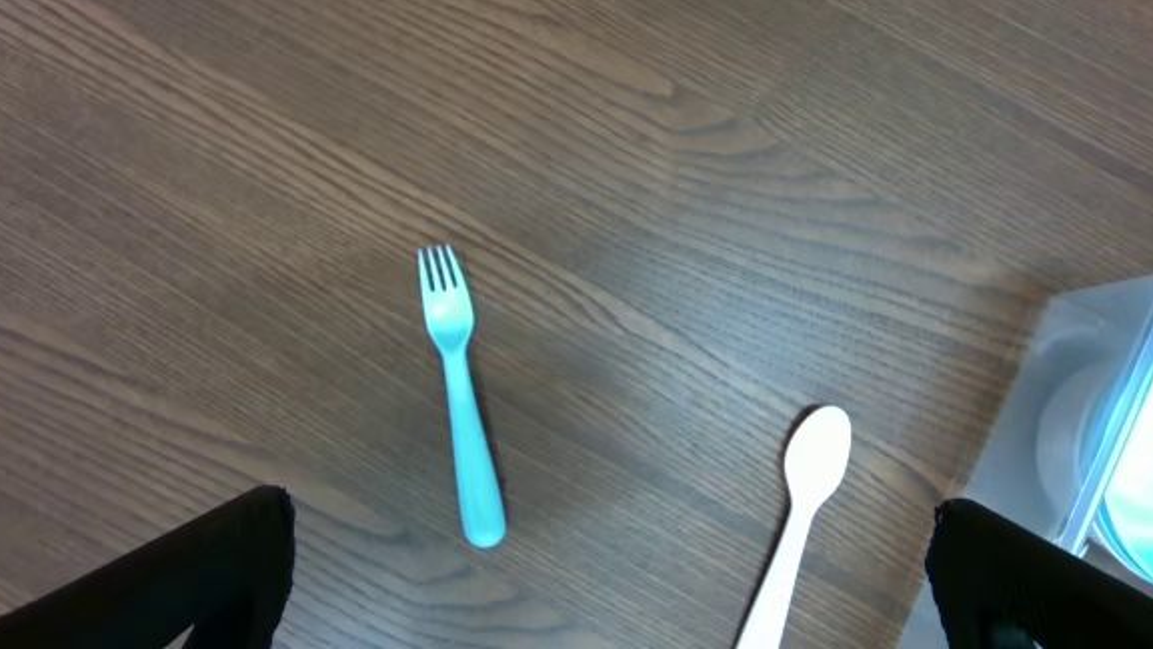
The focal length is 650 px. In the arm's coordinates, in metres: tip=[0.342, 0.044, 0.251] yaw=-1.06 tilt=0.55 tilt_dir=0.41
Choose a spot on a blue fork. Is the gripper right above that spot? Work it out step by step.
Blue fork: pixel (443, 287)
Spot straight below the gripper: (583, 396)
Error right in the picture ≈ -0.075 m
Error up in the picture ≈ 0.057 m
Picture right, in the arm's axes = (cos(yaw), sin(yaw)) = (cos(-1.06), sin(-1.06)) = (0.489, -0.872)
Picture up, in the arm's axes = (-sin(yaw), cos(yaw)) = (0.872, 0.489)
Move = error right × picture right + error up × picture up = -0.075 × (0.489, -0.872) + 0.057 × (0.872, 0.489) = (0.013, 0.093) m
Target = tip + move = (0.342, 0.044) + (0.013, 0.093) = (0.355, 0.137) m
Length of the move = √(0.013² + 0.093²) = 0.094 m
Lined up (within 0.02 m)? 0.094 ≥ 0.02, so no
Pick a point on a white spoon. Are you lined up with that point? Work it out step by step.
White spoon: pixel (817, 455)
Spot straight below the gripper: (583, 396)
Error right in the picture ≈ 0.125 m
Error up in the picture ≈ -0.030 m
Picture right, in the arm's axes = (cos(yaw), sin(yaw)) = (cos(-1.06), sin(-1.06)) = (0.489, -0.872)
Picture up, in the arm's axes = (-sin(yaw), cos(yaw)) = (0.872, 0.489)
Move = error right × picture right + error up × picture up = 0.125 × (0.489, -0.872) + (-0.030) × (0.872, 0.489) = (0.035, -0.124) m
Target = tip + move = (0.342, 0.044) + (0.035, -0.124) = (0.377, -0.080) m
Length of the move = √(0.035² + (-0.124)²) = 0.129 m
Lined up (within 0.02 m)? 0.129 ≥ 0.02, so no
